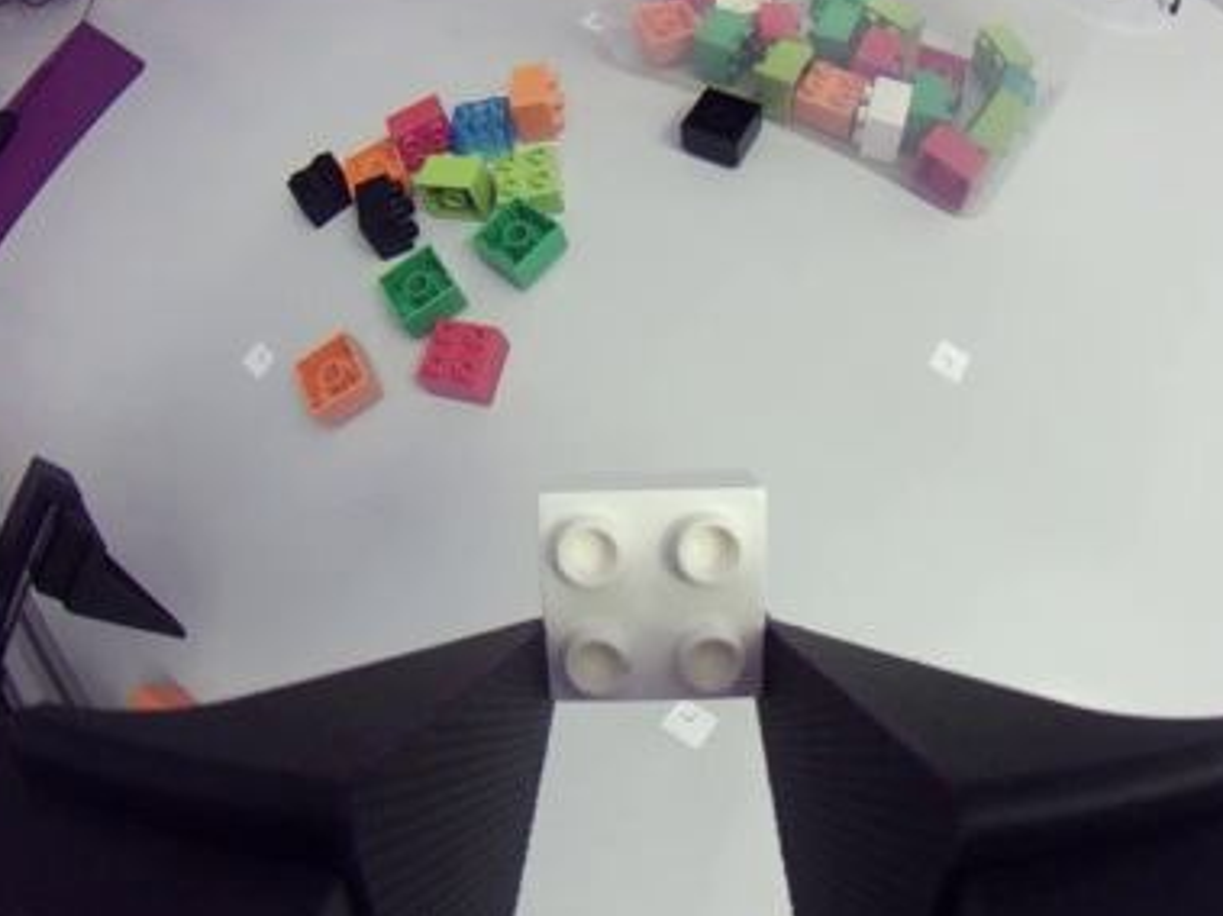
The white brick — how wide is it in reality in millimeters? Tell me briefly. Around 30 mm across.
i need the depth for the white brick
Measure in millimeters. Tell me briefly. 96 mm or so.
